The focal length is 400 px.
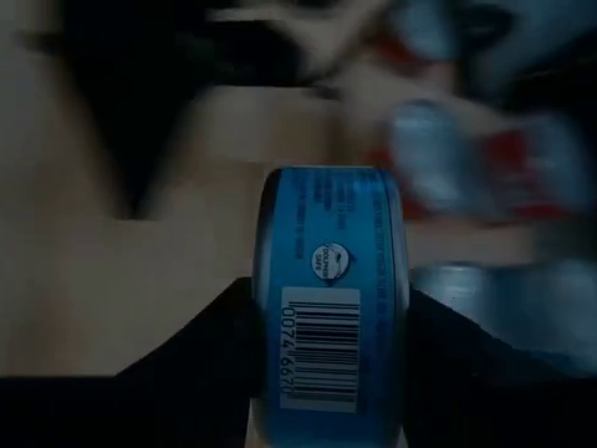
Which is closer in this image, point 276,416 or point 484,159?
point 276,416

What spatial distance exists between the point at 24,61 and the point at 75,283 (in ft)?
0.432

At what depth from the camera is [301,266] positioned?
0.274 feet

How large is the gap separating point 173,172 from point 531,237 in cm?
32.6

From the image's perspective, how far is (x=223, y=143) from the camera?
0.922 ft

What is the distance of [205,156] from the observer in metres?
0.271

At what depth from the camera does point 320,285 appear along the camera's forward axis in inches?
3.24

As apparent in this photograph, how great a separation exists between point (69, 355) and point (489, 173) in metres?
0.319

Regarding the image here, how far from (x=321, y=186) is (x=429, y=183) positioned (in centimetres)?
20.4

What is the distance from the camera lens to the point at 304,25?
0.349 meters

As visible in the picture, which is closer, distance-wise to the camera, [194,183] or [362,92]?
[194,183]

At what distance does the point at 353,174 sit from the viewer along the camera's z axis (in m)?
0.099

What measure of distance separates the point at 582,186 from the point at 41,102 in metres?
0.383

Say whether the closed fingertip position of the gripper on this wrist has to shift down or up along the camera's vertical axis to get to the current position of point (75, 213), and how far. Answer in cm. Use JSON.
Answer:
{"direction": "up", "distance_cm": 2.5}

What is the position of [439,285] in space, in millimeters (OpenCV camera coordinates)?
(96, 42, 281)

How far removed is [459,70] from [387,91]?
12.3 cm

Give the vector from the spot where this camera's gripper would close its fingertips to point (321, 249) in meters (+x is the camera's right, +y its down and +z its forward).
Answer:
(0.000, -0.014, -0.025)

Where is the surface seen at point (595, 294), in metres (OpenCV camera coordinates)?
(0.221, 0.053, 0.312)

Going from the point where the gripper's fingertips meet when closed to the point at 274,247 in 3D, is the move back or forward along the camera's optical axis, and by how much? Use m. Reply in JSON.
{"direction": "back", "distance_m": 0.023}

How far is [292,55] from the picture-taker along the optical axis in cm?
19.2

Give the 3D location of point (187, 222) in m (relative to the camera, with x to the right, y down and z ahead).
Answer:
(-0.071, -0.001, 0.253)

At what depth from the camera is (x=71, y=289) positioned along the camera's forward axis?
210mm

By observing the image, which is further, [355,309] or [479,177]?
[479,177]

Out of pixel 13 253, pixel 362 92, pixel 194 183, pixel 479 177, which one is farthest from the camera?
pixel 362 92

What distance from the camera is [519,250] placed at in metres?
0.367

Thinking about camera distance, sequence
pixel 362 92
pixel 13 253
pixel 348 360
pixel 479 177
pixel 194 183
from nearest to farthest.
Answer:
pixel 348 360 → pixel 13 253 → pixel 194 183 → pixel 479 177 → pixel 362 92

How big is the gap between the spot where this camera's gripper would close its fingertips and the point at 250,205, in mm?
179
